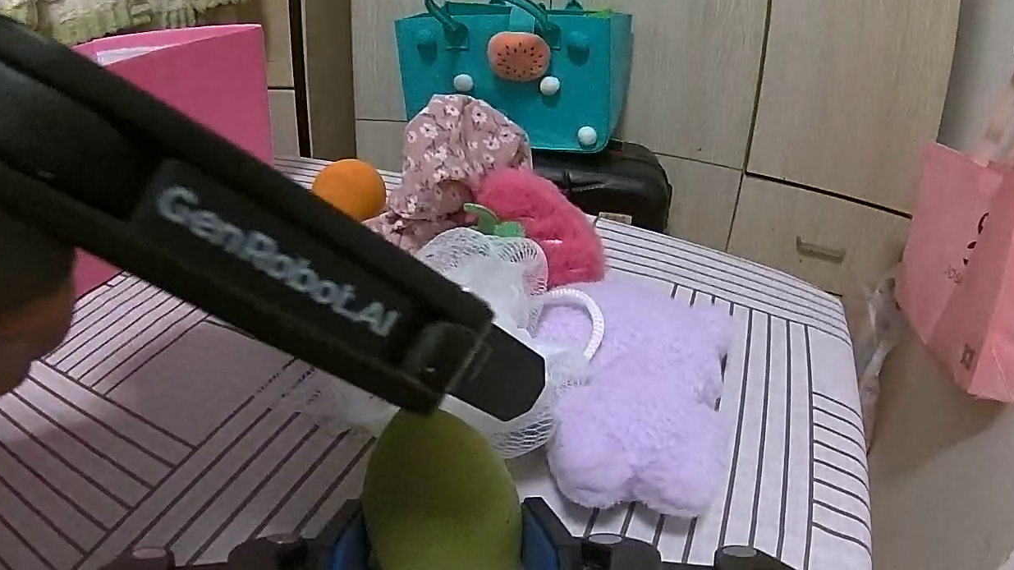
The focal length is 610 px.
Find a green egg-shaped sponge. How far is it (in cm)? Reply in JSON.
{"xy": [440, 498], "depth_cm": 12.7}
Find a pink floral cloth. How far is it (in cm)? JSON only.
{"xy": [458, 139], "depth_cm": 22.8}
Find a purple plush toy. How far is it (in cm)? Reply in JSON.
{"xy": [640, 432], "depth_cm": 16.2}
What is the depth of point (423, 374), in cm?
8.4
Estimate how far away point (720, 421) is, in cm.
17.3
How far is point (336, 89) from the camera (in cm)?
109.1
